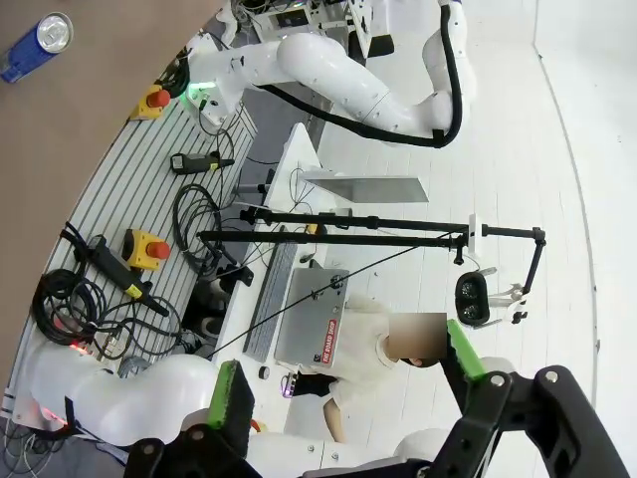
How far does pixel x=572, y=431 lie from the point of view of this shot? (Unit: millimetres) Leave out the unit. 69
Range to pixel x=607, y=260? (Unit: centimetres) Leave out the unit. 188.9
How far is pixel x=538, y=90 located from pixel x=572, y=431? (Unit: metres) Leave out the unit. 3.562
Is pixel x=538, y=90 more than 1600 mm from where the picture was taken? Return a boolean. True
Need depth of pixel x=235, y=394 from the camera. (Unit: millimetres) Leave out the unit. 120
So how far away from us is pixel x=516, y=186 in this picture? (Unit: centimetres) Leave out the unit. 229.4
